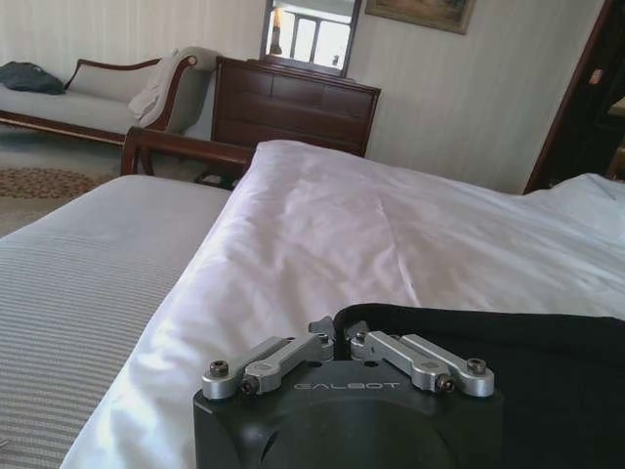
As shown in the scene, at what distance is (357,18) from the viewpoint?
9.604ft

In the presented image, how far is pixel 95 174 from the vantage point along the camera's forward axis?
2548mm

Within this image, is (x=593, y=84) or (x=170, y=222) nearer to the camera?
(x=170, y=222)

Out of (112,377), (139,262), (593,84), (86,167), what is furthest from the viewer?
(593,84)

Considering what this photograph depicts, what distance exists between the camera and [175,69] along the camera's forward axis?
2.407 metres

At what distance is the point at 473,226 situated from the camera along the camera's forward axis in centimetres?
91.2

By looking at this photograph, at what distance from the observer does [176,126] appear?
2704 millimetres

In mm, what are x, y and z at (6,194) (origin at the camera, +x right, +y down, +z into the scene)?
(-1629, -238, 2012)

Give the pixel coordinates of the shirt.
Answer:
[507,362]

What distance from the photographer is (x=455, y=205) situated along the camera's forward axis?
1.047 meters

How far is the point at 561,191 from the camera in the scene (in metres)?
1.381

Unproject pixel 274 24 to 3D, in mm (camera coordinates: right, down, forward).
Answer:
(-306, -1640, 2917)

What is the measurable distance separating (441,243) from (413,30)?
9.104 ft

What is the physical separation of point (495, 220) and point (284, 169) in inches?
22.99

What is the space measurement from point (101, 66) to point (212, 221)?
2.691m

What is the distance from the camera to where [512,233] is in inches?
36.49

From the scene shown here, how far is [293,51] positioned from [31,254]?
107.02 inches

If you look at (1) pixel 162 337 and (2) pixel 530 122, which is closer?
(1) pixel 162 337
